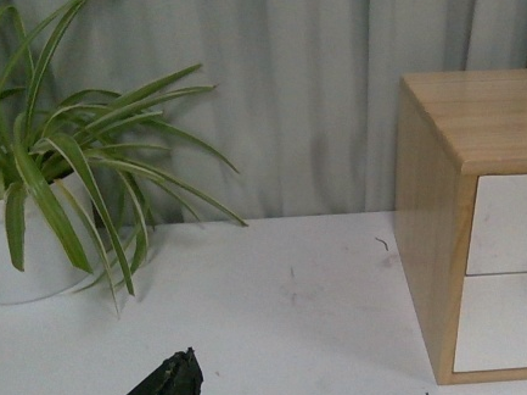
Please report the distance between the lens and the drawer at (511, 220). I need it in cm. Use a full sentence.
Measured from the camera, the drawer at (511, 220) is 33.4 cm away.
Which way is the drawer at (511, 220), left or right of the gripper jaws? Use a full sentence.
To grasp the drawer at (511, 220), the jaws have to slide right.
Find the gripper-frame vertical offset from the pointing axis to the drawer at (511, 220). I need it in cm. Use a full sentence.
For the arm to point straight at the drawer at (511, 220), its up/down shift in gripper coordinates is 8.5 cm down.
